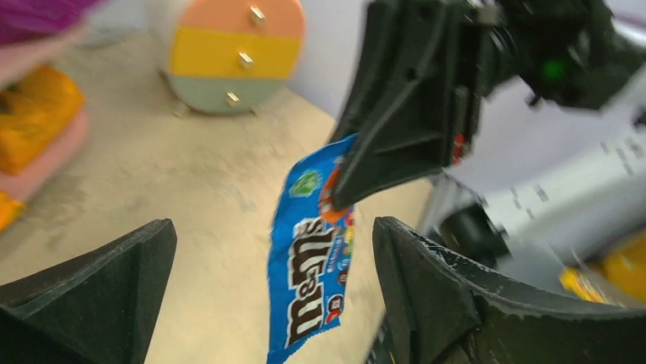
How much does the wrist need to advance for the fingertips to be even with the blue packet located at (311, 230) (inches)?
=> 1.0
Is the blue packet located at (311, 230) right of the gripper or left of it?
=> right
